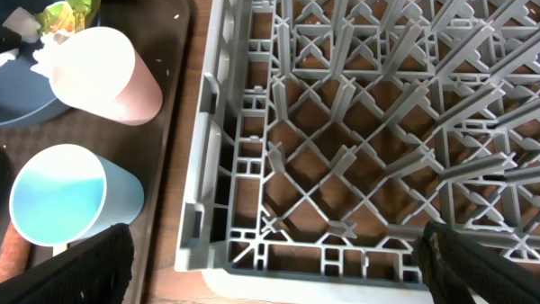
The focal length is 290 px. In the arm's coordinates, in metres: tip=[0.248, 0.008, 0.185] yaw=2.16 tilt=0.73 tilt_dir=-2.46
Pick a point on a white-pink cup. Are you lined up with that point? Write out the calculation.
White-pink cup: pixel (103, 80)
Spot straight below the gripper: (287, 237)
Gap right in the image: about -0.169 m
Gap up in the image: about 0.137 m
Image right, in the arm's axes = (cos(yaw), sin(yaw)) = (cos(2.16), sin(2.16)) = (-0.556, 0.831)
Image up, in the arm's axes = (-sin(yaw), cos(yaw)) = (-0.831, -0.556)
Move = gap right * image right + gap up * image up = -0.169 * (-0.556, 0.831) + 0.137 * (-0.831, -0.556) = (-0.020, -0.217) m
Goal = tip + move = (0.248, 0.008) + (-0.020, -0.217) = (0.228, -0.209) m
Length of the move = sqrt((-0.020)^2 + (-0.217)^2) = 0.218 m
Lined up (within 0.02 m)? 0.218 >= 0.02, so no
